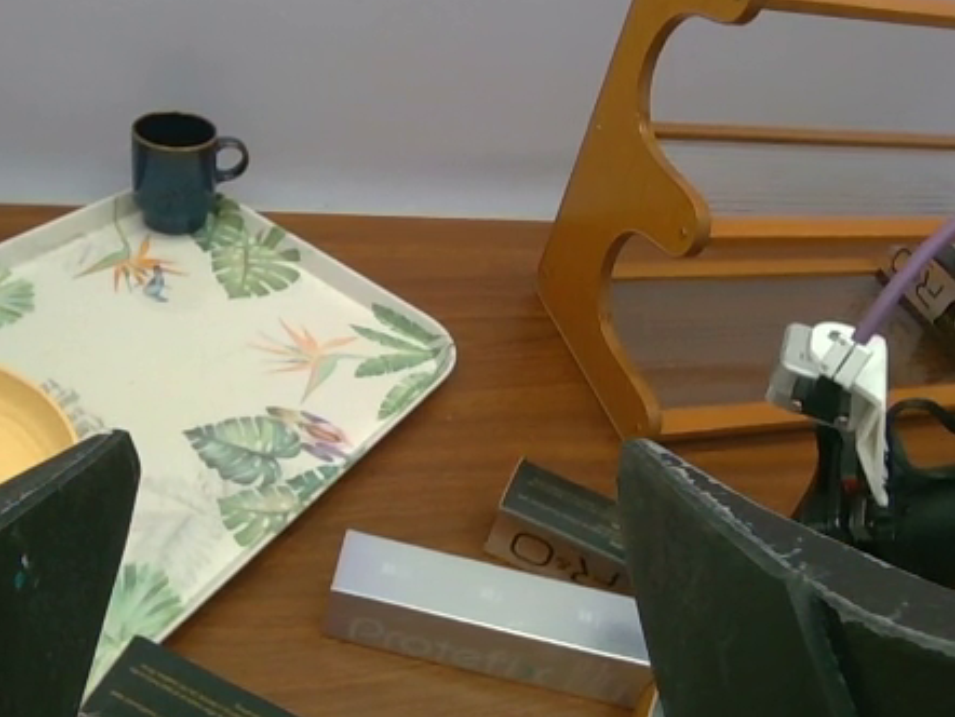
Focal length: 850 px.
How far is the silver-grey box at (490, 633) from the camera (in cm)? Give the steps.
Actual size ≈ 5.5 cm
Edge pixels: (481, 673), (505, 568)
Size in the image = √((505 - 481)² + (673 - 568)²) = 108 px
Depth = focal length × actual size / size in the image = 850 × 5.5 / 108 = 43.3 cm
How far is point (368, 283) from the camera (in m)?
0.639
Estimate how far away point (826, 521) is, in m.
0.373
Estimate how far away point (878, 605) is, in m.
0.075
